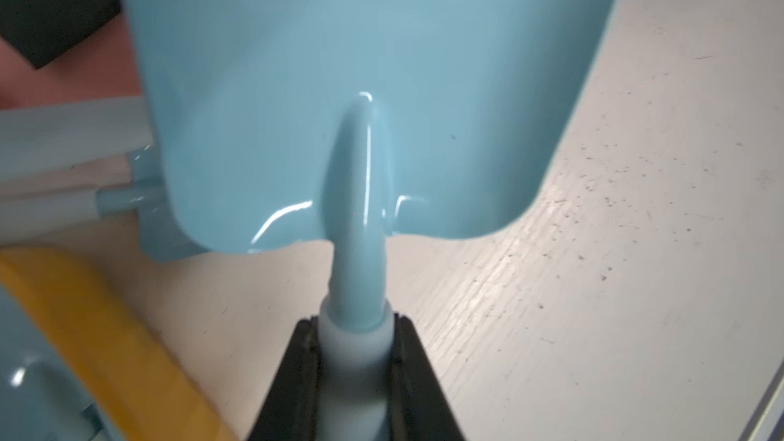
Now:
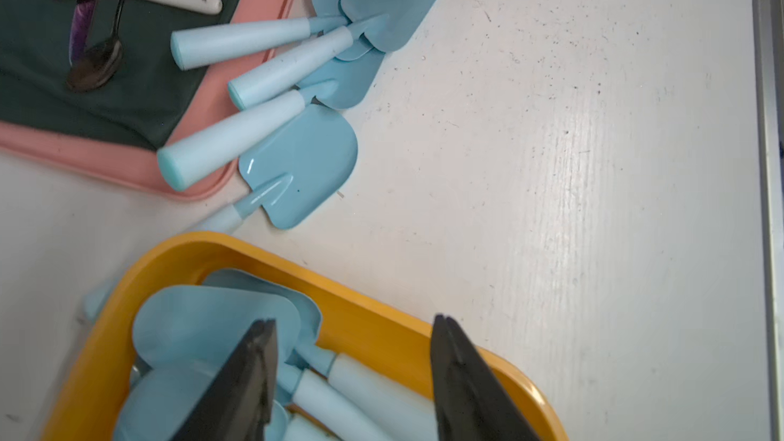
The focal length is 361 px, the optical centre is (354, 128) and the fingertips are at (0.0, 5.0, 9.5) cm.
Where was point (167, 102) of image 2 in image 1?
[71, 9]
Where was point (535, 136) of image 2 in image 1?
[502, 293]
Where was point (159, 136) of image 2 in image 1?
[39, 52]
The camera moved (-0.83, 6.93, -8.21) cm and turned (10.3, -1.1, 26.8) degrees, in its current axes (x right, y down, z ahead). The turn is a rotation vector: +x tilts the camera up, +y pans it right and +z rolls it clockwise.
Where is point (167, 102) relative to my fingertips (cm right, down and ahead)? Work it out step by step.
Match in image 1: (71, 9)
Lens distortion: small
Without the rotation = (71, 9) rotated by (-10.3, 1.1, -26.8) degrees = (76, 210)
Parallax in y = 210 - 102 = 108 px
Pixels from centre = 210 - 128 = 82 px
Depth = (focal length × move down - pixels from centre × move ahead) / parallax = (361 × 6.93 - 82 × (-8.21)) / 108 = (2501.73 - (-673.22)) / 108 = 3174.95 / 108 = 29.4 cm
Right of the camera = (x - centre x) × depth / focal length = (167 - 354) × 29.4 / 361 = -15.2 cm
Down from the camera = (y - centre y) × depth / focal length = (102 - 128) × 29.4 / 361 = -2.1 cm
Offset = (right, down, depth) - fingertips = (-15.2, -2.1, 29.4) - (0.0, 5.0, 9.5) = (-15.2, -7.1, 19.9) cm
Between the fingers? no
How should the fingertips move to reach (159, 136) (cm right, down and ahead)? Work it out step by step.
Match in image 1: (39, 52)
Lens distortion: small
Without the rotation = (39, 52) rotated by (-10.3, 1.1, -26.8) degrees = (61, 264)
Parallax in y = 264 - 136 = 128 px
Pixels from centre = 264 - 128 = 136 px
Depth = (focal length × move down - pixels from centre × move ahead) / parallax = (361 × 6.93 - 136 × (-8.21)) / 128 = (2501.73 - (-1116.56)) / 128 = 3618.29 / 128 = 28.3 cm
Right of the camera = (x - centre x) × depth / focal length = (159 - 354) × 28.3 / 361 = -15.3 cm
Down from the camera = (y - centre y) × depth / focal length = (136 - 128) × 28.3 / 361 = 0.6 cm
Offset = (right, down, depth) - fingertips = (-15.3, 0.6, 28.3) - (0.0, 5.0, 9.5) = (-15.3, -4.4, 18.8) cm
Between the fingers? no
